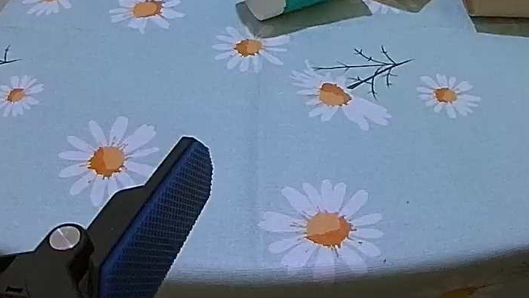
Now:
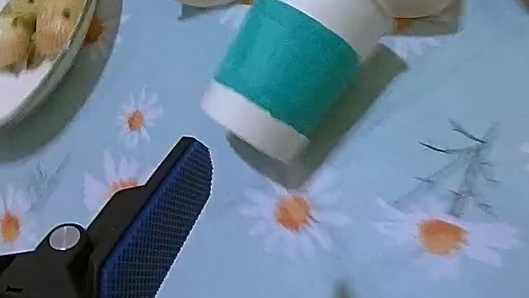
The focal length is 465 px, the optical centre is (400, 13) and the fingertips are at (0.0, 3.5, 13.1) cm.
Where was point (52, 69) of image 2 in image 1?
out of view
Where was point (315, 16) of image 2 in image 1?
out of view
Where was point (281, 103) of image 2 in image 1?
out of view
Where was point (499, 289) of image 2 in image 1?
[353, 140]
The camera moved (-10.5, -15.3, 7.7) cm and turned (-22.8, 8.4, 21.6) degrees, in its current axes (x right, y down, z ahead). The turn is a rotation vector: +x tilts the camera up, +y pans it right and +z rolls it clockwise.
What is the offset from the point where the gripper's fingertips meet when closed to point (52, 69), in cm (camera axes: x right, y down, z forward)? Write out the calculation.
In image 1: out of view, so can't triangulate
Estimated depth ≈ 23.2 cm
Right of the camera ≈ -22.1 cm
Down from the camera ≈ 3.6 cm
Offset = (right, down, depth) - fingertips = (-22.1, 3.6, 23.2) - (0.0, 3.5, 13.1) = (-22.1, 0.1, 10.1) cm
Between the fingers? no
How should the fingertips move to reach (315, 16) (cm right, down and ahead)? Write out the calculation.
In image 1: out of view, so can't triangulate
Estimated depth ≈ 21.2 cm
Right of the camera = (x - centre x) * depth / focal length = (315 - 400) * 21.2 / 465 = -3.9 cm
Down from the camera = (y - centre y) * depth / focal length = (16 - 13) * 21.2 / 465 = 0.1 cm
Offset = (right, down, depth) - fingertips = (-3.9, 0.1, 21.2) - (0.0, 3.5, 13.1) = (-3.9, -3.4, 8.1) cm
Between the fingers? no
